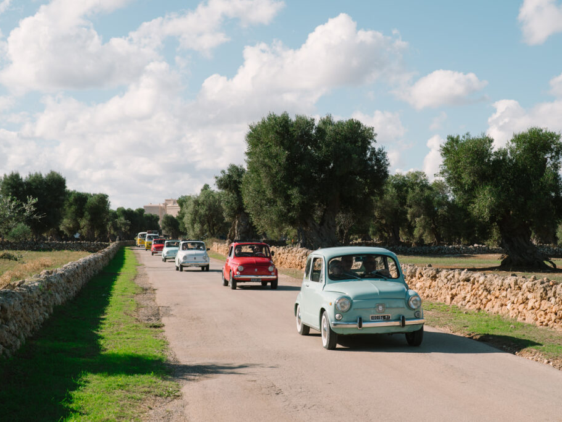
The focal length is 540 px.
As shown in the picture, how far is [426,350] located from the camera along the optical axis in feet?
30.5

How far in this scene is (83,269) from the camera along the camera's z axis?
70.3 ft

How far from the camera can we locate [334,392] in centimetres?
669

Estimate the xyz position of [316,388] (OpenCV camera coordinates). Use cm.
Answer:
(45, 225, 689)

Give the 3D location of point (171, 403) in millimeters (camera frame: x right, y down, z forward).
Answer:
(-1298, 2267, 6402)

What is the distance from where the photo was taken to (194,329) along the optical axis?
1174 cm

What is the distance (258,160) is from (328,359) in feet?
91.4

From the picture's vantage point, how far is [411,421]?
18.1ft

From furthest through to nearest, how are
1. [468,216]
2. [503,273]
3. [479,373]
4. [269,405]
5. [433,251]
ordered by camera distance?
[433,251] → [468,216] → [503,273] → [479,373] → [269,405]

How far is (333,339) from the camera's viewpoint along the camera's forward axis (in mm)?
9352

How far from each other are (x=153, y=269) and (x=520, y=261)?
76.0ft

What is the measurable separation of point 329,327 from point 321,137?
94.2ft

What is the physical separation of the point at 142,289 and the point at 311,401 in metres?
15.5

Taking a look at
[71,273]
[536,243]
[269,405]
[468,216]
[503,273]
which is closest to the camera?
[269,405]

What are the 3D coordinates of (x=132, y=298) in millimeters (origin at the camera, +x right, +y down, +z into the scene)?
(-4802, 2830, 17497)

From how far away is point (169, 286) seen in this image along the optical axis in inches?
871

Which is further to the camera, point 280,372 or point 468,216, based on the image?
point 468,216

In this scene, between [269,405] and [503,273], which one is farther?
[503,273]

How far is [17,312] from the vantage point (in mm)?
9263

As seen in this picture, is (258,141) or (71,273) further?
(258,141)

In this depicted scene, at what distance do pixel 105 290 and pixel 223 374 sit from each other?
13765 millimetres

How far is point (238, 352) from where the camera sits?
30.5 feet

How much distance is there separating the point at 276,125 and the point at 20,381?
98.2ft
